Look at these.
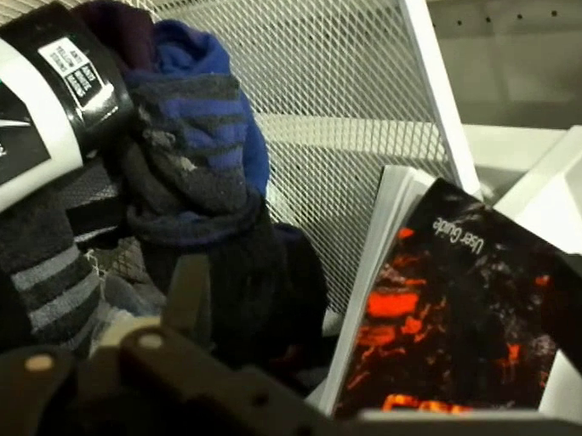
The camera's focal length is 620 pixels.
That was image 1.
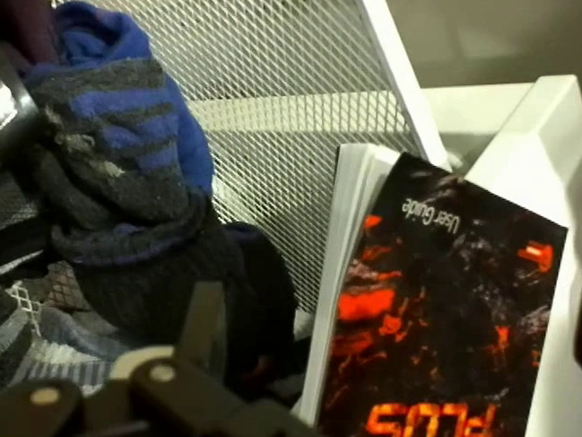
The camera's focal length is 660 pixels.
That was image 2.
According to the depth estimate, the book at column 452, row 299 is 23.7 centimeters from the camera.
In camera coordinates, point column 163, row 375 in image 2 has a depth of 11.3 centimeters.
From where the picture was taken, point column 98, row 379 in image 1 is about 11.1 centimeters away.
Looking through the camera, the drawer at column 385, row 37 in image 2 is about 26.8 centimeters away.
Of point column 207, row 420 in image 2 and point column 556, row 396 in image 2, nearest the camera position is point column 207, row 420 in image 2.
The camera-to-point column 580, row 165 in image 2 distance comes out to 31.1 centimeters.
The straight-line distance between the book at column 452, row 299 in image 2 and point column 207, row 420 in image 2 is 15.9 centimeters.
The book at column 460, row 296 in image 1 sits 25.0 centimeters from the camera.
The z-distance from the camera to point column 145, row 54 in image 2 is 30.2 centimeters.
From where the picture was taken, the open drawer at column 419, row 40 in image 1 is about 28.1 centimeters away.
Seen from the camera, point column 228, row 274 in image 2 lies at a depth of 30.2 centimeters.
